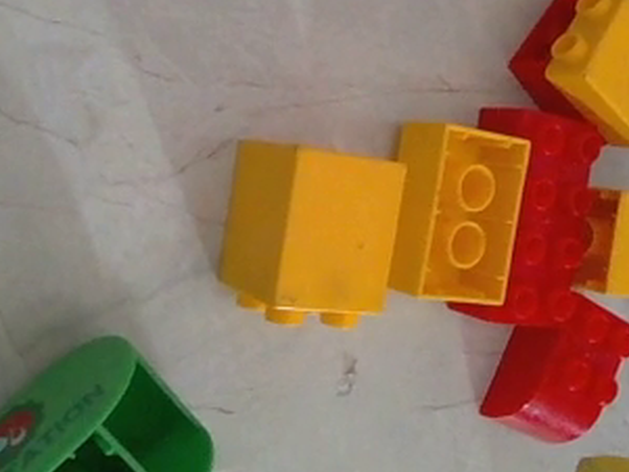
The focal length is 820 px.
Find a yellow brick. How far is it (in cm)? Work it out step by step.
Location: (467, 174)
Edge pixels: (442, 300), (467, 129)
Apparent span = sqrt((467 - 442)^2 + (300 - 129)^2) = 173 px
Real span ≈ 4.8 cm
Depth = focal length * real span / apparent span = 820 * 4.8 / 173 = 22.8 cm
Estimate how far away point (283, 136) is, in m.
0.222
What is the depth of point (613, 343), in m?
0.260
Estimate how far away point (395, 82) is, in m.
0.237
